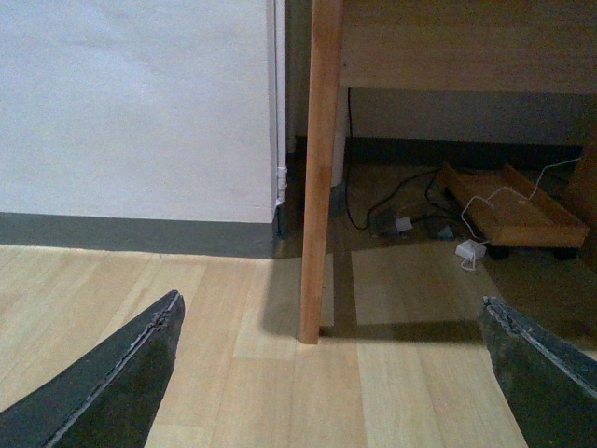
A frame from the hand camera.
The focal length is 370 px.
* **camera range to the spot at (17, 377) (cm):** 67.1
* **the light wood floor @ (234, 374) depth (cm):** 69.0
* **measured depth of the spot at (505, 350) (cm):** 8.9
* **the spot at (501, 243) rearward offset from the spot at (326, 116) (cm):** 50.7
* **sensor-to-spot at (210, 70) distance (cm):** 77.5
